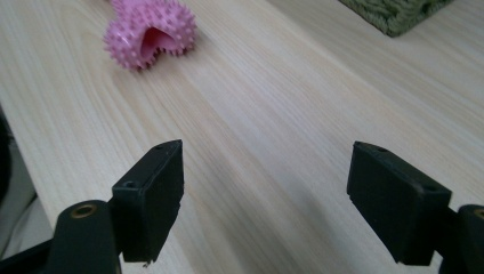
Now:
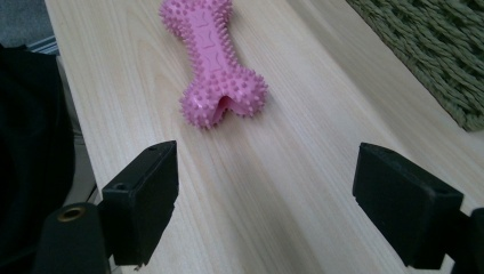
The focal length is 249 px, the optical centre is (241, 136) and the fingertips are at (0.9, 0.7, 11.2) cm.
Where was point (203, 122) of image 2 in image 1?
[131, 56]
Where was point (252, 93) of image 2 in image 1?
[178, 18]
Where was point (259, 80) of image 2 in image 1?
[184, 8]
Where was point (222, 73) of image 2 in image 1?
[144, 6]
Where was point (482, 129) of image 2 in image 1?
[403, 30]
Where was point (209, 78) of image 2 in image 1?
[131, 11]
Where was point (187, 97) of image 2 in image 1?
[109, 31]
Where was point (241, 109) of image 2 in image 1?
[170, 40]
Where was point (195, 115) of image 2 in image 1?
[120, 48]
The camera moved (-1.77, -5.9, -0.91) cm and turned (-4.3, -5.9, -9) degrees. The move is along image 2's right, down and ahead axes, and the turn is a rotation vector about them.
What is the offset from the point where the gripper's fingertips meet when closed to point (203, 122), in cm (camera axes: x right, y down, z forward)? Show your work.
Same point in image 1: (131, 56)
Lens distortion: small
Without the rotation = (131, 56) rotated by (4.3, 5.9, 9) degrees = (173, 24)
Disparity in y = 24 − 122 = -98 px
Pixels from centre = 24 − 136 = -112 px
Depth = (focal length × move down − pixels from centre × move ahead) / disparity = (249 × (-5.9) − (-112) × (-0.91)) / (-98) = (-1469.1 − 101.92) / (-98) = -1571.02 / (-98) = 16.0 cm
Right of the camera = (x − centre x) × depth / focal length = (203 − 241) × 16.0 / 249 = -2.4 cm
Down from the camera = (y − centre y) × depth / focal length = (122 − 136) × 16.0 / 249 = -0.9 cm
Offset = (right, down, depth) − fingertips = (-2.4, -0.9, 16.0) − (0.9, 0.7, 11.2) = (-3.3, -1.6, 4.8) cm
If I closed now, would that point be between the fingertips? no
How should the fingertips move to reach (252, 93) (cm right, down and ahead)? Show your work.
Same point in image 1: (178, 18)
Lens distortion: small
Without the rotation = (178, 18) rotated by (4.3, 5.9, 9) degrees = (224, -10)
Disparity in y = -10 − 93 = -103 px
Pixels from centre = -10 − 136 = -146 px
Depth = (focal length × move down − pixels from centre × move ahead) / disparity = (249 × (-5.9) − (-146) × (-0.91)) / (-103) = (-1469.1 − 132.86) / (-103) = -1601.96 / (-103) = 15.6 cm
Right of the camera = (x − centre x) × depth / focal length = (252 − 241) × 15.6 / 249 = 0.7 cm
Down from the camera = (y − centre y) × depth / focal length = (93 − 136) × 15.6 / 249 = -2.7 cm
Offset = (right, down, depth) − fingertips = (0.7, -2.7, 15.6) − (0.9, 0.7, 11.2) = (-0.2, -3.4, 4.4) cm
If I closed now, would that point be between the fingertips? no
